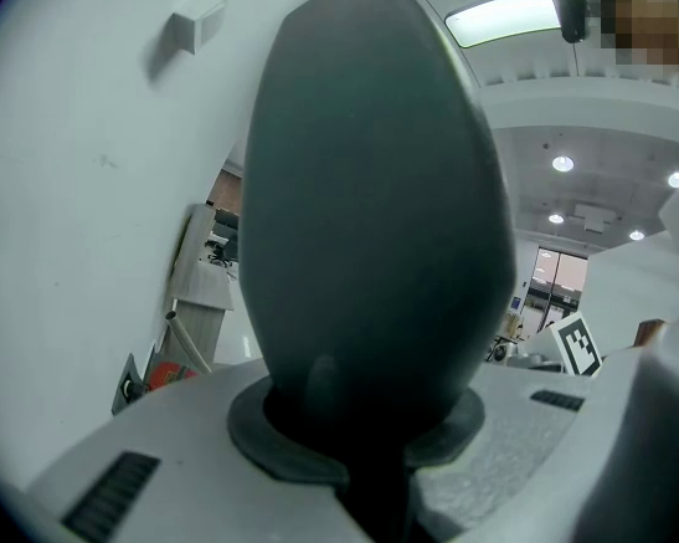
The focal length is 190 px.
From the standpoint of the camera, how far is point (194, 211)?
976mm

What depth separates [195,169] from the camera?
75.8 centimetres

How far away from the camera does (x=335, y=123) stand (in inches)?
1.76

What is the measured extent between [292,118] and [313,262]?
0.149 feet

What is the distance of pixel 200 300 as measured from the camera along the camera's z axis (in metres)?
1.135

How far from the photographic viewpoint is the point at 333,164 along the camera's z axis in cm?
4.6

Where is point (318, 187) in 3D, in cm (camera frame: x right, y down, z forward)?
(-0.6, -2.3, 4.8)

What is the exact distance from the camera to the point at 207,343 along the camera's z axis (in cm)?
126.0

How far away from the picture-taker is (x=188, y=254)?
1.023m

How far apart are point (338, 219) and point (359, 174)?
13 mm

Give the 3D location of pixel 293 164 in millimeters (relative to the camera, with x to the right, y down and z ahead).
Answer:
(-14, -31, 48)

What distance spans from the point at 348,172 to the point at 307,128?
0.020 m

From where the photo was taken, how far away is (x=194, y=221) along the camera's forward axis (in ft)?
3.232

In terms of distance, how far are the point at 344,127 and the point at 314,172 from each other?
16 millimetres

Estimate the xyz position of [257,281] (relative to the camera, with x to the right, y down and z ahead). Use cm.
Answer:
(-2.5, 0.3, 5.5)

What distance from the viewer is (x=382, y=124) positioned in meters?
0.042

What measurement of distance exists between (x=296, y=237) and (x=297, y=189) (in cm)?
1.4
